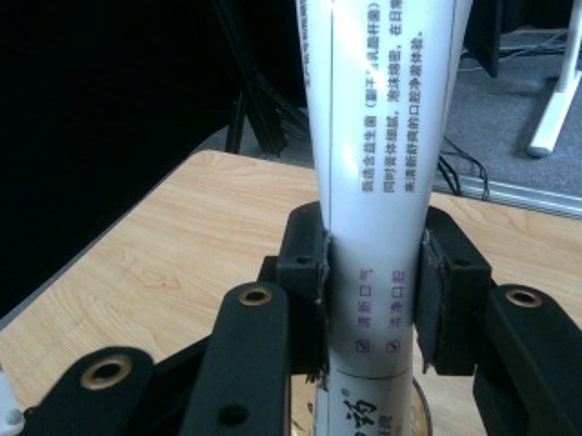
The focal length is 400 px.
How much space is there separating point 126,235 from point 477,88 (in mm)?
1485

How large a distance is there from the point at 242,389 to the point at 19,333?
476 mm

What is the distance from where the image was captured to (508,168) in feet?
3.850

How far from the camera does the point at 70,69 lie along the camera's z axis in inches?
37.83

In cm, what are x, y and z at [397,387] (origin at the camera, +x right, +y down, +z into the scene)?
(2.6, 4.1, 9.4)

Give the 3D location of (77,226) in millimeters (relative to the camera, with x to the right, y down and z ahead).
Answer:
(-531, 21, 1037)

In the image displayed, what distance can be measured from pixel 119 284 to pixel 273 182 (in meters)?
0.202

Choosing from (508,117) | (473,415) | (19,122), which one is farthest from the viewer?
(508,117)

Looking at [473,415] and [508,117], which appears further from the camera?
[508,117]

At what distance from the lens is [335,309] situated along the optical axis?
0.091 meters

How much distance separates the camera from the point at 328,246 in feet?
0.281

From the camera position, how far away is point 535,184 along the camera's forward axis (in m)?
1.100

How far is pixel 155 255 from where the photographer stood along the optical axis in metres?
0.450

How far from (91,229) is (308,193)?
823 mm

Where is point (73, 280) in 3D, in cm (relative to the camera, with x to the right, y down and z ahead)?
(-24.0, 7.0, 46.2)

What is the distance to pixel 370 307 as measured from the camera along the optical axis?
8.7 cm

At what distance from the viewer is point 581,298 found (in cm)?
27.1

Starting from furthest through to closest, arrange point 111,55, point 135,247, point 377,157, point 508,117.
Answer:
point 508,117
point 111,55
point 135,247
point 377,157

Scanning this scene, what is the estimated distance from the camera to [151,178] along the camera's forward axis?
1.206 meters

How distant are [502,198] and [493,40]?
1.810 feet

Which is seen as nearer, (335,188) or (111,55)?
(335,188)

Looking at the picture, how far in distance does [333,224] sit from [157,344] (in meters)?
0.326

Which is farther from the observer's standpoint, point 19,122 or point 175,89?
point 175,89
